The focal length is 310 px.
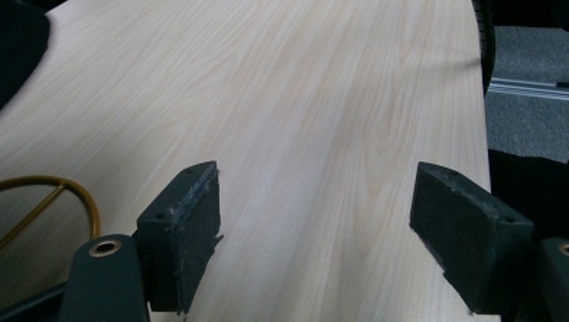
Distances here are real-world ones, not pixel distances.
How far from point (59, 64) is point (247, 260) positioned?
355mm

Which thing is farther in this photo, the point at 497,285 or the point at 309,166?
the point at 309,166

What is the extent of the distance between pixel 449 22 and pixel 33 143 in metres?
0.420

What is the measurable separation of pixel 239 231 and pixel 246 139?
0.266 ft

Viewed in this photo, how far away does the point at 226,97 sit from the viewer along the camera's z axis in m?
0.289

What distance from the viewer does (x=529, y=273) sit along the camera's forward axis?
0.067 metres

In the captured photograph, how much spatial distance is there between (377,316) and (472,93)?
19.7cm

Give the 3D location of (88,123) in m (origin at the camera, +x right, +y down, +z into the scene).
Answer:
(-0.179, -0.034, 0.288)

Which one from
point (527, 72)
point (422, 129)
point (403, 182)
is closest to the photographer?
point (403, 182)

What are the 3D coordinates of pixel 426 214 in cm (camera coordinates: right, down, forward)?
(4.3, 1.6, 9.4)

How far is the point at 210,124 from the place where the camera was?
0.266 meters

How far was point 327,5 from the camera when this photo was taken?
38.7cm

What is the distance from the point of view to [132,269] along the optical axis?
6.1 centimetres

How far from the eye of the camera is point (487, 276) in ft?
0.230

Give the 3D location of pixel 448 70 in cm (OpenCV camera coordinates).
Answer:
(14.5, -8.1, 27.5)

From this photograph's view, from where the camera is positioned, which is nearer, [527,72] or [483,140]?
[483,140]

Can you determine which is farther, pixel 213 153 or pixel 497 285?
pixel 213 153

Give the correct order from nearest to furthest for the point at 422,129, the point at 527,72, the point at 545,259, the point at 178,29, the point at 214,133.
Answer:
the point at 545,259 < the point at 422,129 < the point at 214,133 < the point at 178,29 < the point at 527,72

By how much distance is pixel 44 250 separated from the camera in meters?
0.201

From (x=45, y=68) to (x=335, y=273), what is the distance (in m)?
0.405

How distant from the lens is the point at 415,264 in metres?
0.169

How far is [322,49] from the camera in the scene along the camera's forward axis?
1.055 ft

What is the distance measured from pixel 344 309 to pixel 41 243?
197mm
